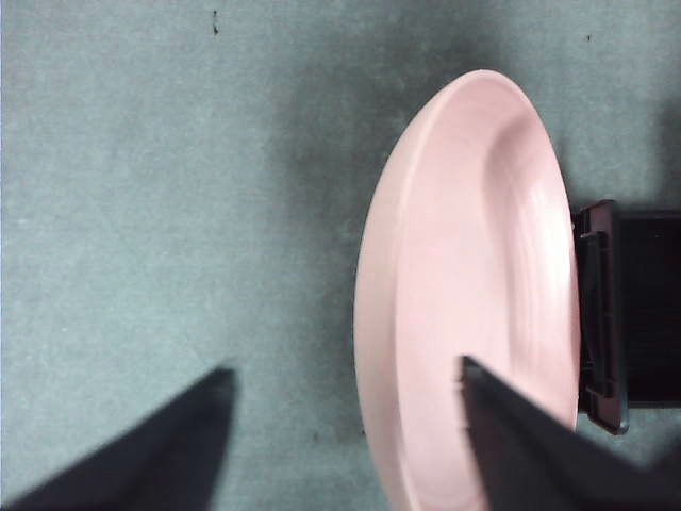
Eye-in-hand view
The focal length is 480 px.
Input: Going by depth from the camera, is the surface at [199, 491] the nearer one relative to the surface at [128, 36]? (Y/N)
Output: Y
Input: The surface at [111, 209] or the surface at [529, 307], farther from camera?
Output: The surface at [111, 209] is the more distant one.
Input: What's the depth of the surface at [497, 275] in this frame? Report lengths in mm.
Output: About 255 mm from the camera.
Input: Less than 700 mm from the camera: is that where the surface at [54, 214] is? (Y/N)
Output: Y
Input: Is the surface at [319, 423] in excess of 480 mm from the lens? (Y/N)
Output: N
